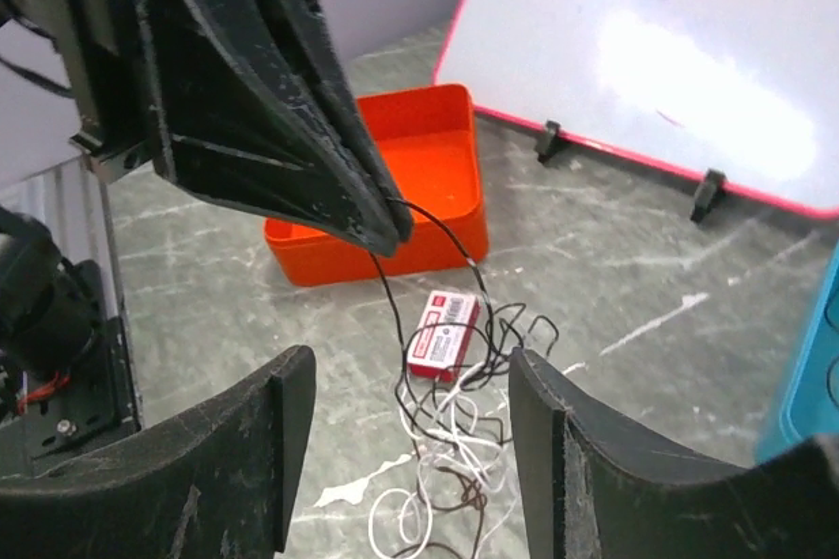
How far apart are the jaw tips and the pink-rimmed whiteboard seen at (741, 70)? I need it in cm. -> Approx. 44.6 centimetres.
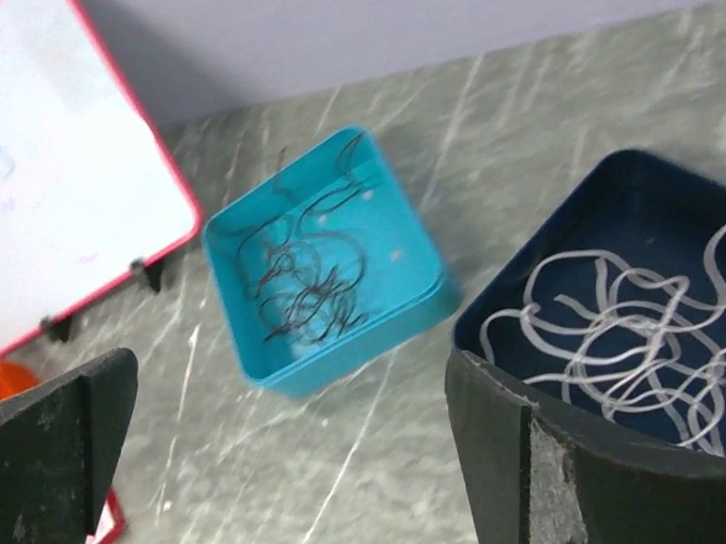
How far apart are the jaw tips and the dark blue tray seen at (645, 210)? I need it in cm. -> Approx. 35.5 centimetres.
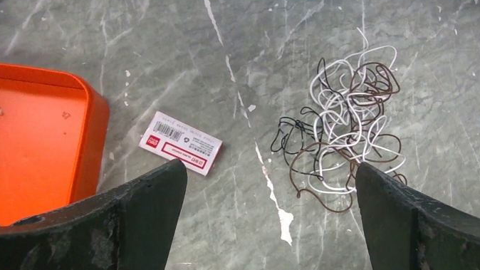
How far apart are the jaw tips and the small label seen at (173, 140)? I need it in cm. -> Approx. 17.3 centimetres.
